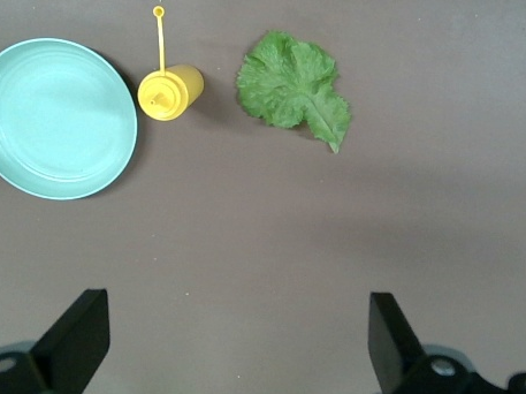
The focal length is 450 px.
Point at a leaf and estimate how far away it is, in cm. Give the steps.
Pixel: (286, 77)
Edge pixels: (244, 64), (347, 108)
Apparent size = sqrt((347 - 244)**2 + (108 - 64)**2) = 112 px
True size ~ 13.7 cm
Distance from the camera = focal length * true size / apparent size = 450 * 13.7 / 112 = 55.0 cm
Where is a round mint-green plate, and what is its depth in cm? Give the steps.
Pixel: (53, 110)
Edge pixels: (54, 38), (54, 198)
Apparent size = 198 - 38 = 160 px
True size ~ 19.9 cm
Distance from the camera = focal length * true size / apparent size = 450 * 19.9 / 160 = 56.0 cm
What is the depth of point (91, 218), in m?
0.589
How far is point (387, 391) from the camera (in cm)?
11.6
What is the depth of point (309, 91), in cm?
54.0
